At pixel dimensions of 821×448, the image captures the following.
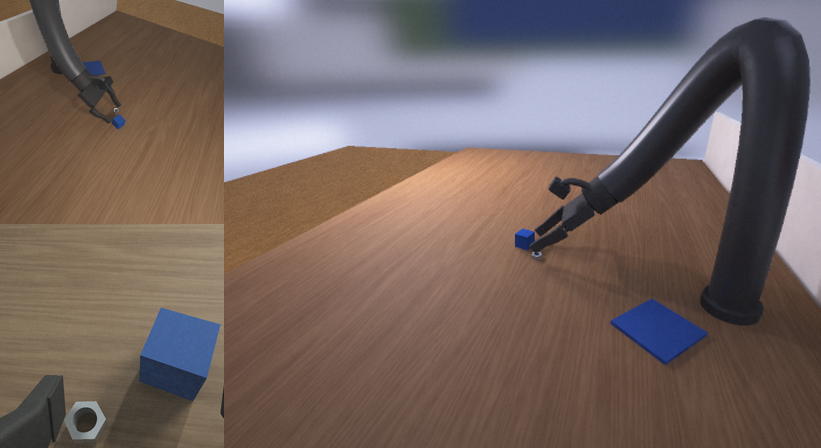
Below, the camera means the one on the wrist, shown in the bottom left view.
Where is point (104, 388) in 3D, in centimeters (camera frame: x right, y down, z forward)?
(-0.5, 3.1, 14.7)

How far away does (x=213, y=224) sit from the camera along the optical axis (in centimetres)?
22.9

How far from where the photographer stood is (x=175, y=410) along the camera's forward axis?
136mm

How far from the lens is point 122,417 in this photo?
0.447ft

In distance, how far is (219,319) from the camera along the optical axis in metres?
0.167

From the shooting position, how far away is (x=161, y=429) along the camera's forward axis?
0.131 m

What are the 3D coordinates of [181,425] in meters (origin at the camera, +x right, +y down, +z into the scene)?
(0.038, 0.049, 0.131)

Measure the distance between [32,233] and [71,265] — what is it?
6.6cm

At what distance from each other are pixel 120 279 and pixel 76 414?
11.3 cm

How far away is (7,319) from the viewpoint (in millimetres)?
183

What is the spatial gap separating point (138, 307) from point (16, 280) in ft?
0.350

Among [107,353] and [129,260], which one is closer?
[107,353]

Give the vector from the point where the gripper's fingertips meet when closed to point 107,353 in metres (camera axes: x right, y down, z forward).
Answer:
(-0.018, -0.017, 0.044)

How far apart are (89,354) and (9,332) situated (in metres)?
0.062

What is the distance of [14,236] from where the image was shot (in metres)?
0.242

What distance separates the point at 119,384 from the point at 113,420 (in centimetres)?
2.2

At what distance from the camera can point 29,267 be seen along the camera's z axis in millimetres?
214

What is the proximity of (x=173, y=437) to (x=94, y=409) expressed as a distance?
4.4cm

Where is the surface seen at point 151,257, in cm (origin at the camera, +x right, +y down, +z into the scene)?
(3.4, -6.8, 20.9)

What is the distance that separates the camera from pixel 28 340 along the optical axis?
17.1 cm

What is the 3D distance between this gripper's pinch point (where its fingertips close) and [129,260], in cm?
13.2
